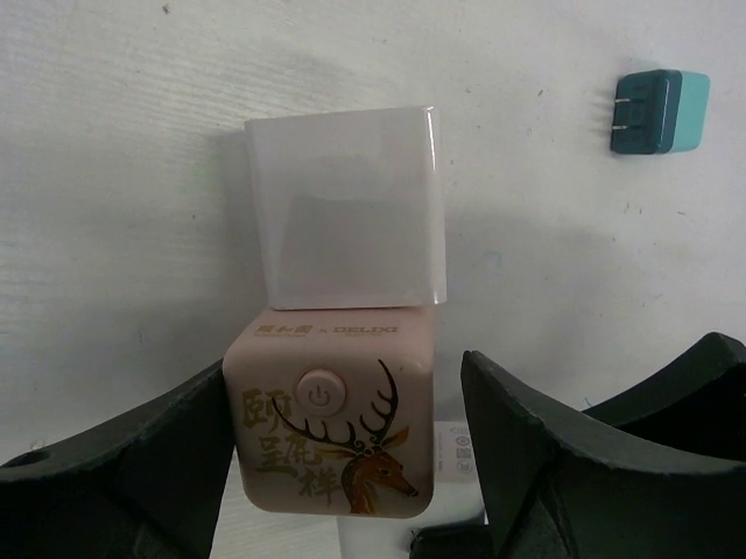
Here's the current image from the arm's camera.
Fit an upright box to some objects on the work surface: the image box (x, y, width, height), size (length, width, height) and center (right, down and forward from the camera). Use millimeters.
1. white box: [246, 107, 200, 203]; [53, 45, 62]; [-15, -23, 143] mm

